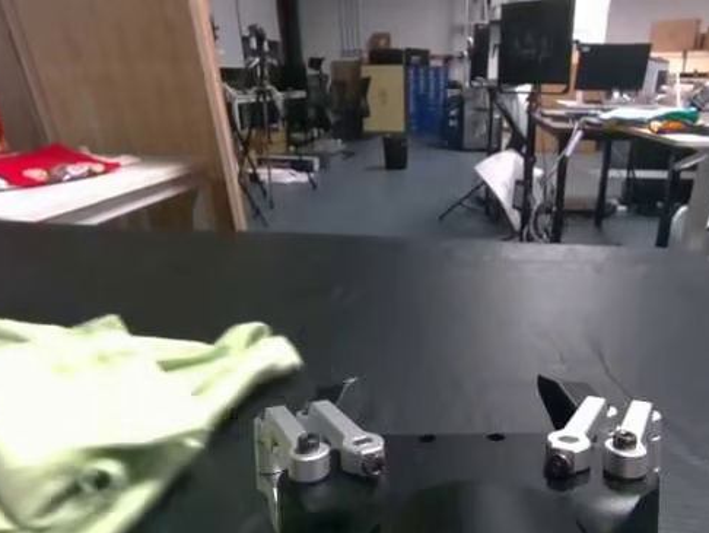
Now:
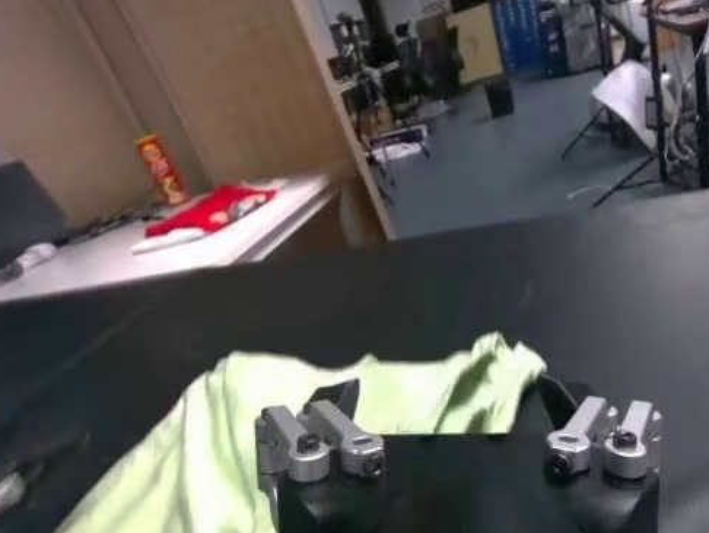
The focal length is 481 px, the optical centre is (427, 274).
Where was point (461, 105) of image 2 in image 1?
[359, 150]
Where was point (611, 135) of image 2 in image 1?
[486, 209]
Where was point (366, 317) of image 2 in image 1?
[161, 294]
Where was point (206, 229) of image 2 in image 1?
[13, 183]
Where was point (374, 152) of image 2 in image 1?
[258, 171]
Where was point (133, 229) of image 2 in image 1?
out of view
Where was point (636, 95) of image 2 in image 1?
[511, 180]
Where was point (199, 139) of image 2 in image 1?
[43, 92]
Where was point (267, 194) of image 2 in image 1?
[107, 166]
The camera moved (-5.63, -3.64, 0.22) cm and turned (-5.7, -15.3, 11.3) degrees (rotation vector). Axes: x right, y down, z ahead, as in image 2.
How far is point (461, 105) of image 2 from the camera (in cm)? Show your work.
Match in image 1: (359, 150)
Lens distortion: small
Corrected for the turn = (359, 150) rotated by (5.7, 15.3, -11.3) degrees = (459, 102)
Shift in y = 102 − 105 = -3 px, too small to triangulate
Estimated depth ≈ 606.1 cm
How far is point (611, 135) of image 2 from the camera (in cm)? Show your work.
Match in image 1: (486, 209)
Lens distortion: small
Corrected for the turn = (486, 209) rotated by (5.7, 15.3, -11.3) degrees = (605, 128)
Shift in y = 128 − 135 = -7 px, too small to triangulate
Estimated depth ≈ 318.7 cm
